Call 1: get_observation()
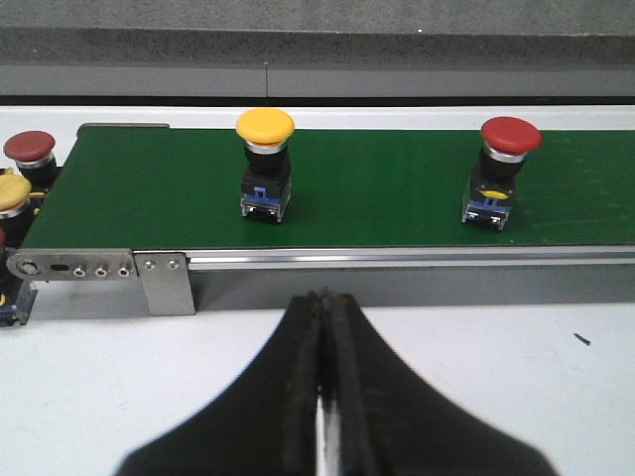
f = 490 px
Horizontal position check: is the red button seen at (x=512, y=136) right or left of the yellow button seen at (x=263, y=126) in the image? Right
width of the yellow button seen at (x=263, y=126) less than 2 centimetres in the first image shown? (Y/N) N
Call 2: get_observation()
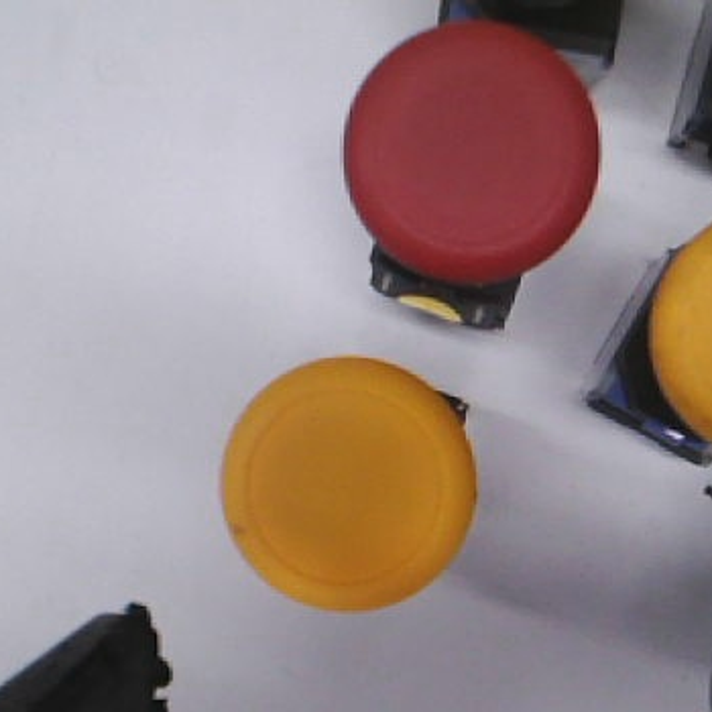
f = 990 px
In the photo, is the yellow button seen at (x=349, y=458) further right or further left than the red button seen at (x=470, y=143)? Left
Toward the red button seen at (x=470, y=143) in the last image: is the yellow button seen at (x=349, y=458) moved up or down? Up
